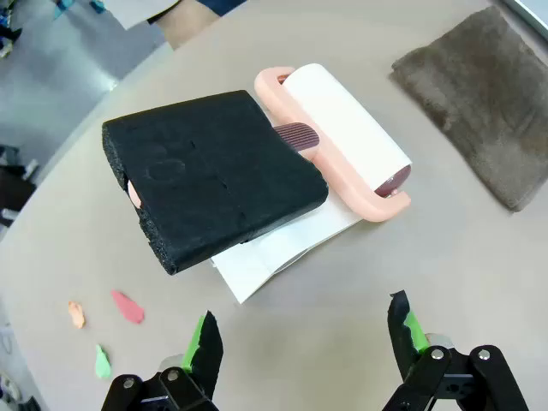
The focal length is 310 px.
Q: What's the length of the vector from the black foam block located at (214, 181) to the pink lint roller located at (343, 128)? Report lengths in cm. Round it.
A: 10 cm
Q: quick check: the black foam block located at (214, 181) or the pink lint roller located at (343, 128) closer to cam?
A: The black foam block
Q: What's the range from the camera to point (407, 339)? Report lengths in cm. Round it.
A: 10 cm
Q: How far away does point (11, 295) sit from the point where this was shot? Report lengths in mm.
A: 297 mm
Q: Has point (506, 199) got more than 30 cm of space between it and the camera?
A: No
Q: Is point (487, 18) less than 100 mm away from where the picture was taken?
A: No
